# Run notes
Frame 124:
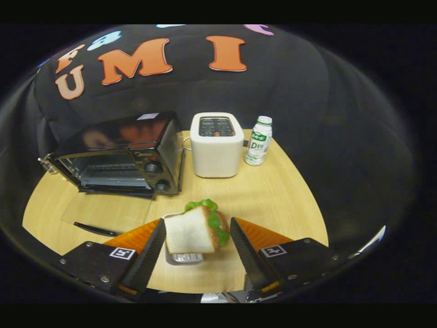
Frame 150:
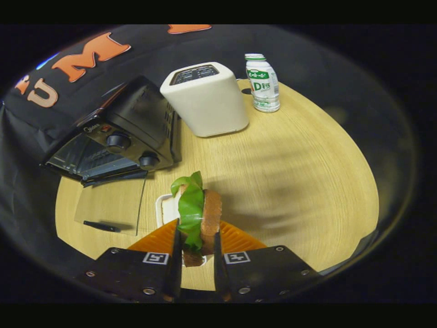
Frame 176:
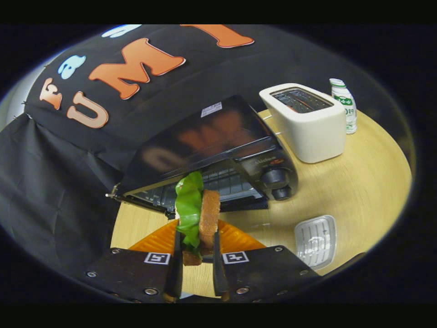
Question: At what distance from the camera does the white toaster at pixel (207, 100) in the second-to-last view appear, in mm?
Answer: Estimated at 210 mm.

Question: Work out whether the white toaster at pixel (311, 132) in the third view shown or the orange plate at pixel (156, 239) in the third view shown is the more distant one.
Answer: It would be the white toaster.

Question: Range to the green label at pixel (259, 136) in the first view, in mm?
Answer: It's 369 mm away.

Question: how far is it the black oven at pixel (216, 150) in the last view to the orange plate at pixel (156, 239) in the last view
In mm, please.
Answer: That's roughly 132 mm.

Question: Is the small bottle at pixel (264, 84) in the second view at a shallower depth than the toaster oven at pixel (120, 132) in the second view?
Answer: no

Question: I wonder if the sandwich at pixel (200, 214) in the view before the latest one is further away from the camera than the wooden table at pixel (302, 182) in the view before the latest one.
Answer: no

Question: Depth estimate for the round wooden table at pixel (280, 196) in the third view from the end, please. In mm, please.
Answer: Somewhere near 359 mm.

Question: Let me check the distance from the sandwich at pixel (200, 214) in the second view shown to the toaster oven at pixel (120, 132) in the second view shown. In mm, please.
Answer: About 150 mm, straight-line.

